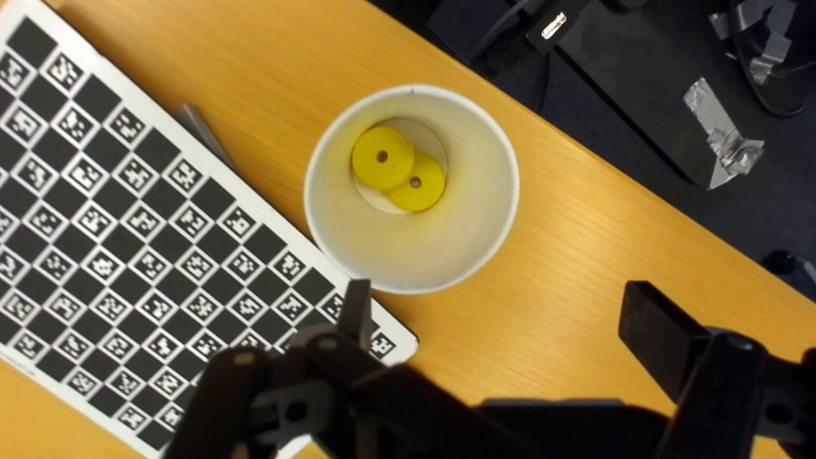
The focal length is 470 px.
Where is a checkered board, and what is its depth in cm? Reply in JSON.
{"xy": [160, 271], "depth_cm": 28.9}
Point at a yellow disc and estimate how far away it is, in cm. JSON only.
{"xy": [384, 148], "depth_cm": 27.0}
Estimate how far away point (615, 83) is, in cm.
34.7
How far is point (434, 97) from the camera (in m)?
0.189
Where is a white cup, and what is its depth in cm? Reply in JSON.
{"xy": [415, 250], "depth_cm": 24.2}
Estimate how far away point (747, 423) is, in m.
0.082
